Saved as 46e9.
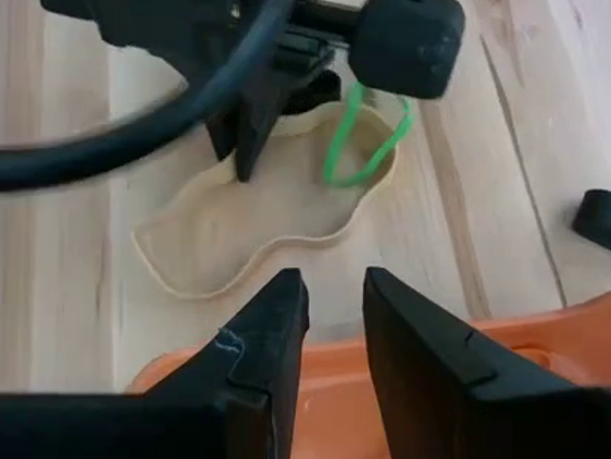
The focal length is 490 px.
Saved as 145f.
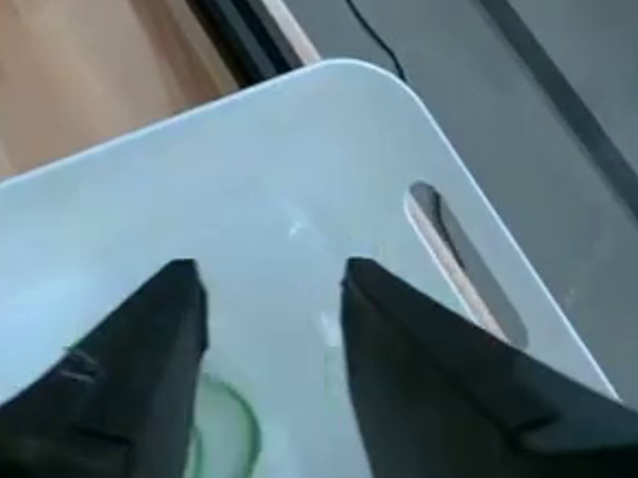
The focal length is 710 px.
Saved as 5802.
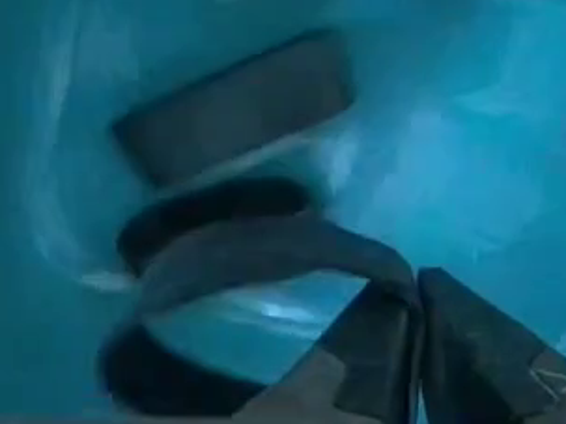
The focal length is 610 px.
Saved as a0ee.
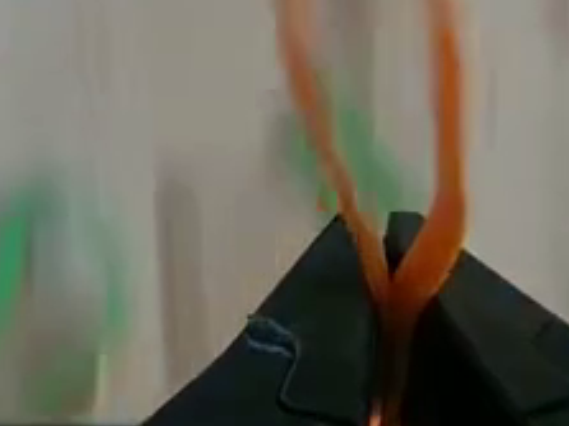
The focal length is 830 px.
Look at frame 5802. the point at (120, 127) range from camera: 154 mm
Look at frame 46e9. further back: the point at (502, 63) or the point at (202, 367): the point at (502, 63)
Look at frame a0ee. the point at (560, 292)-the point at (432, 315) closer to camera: the point at (432, 315)
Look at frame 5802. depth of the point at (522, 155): 159 mm
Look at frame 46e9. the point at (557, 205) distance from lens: 245 mm
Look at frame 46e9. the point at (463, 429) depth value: 62 mm
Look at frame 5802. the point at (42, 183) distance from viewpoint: 168 mm
